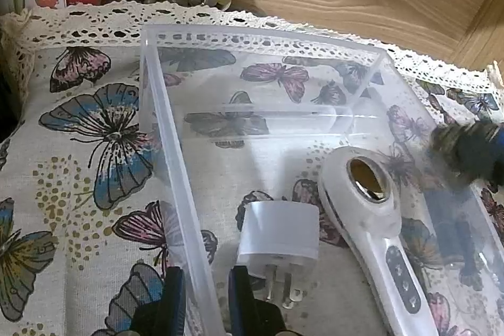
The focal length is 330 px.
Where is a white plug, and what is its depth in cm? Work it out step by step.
Location: (280, 233)
Endpoints: (239, 248), (316, 258)
Apparent span = √((316 − 239)² + (258 − 248)²) = 78 px
True span ≈ 3.5 cm
Depth = focal length × true span / apparent span = 330 × 3.5 / 78 = 14.8 cm
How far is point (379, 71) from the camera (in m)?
0.19
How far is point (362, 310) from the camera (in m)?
0.17
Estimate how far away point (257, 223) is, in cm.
14.8
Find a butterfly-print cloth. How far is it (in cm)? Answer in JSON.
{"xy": [73, 175], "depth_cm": 18.1}
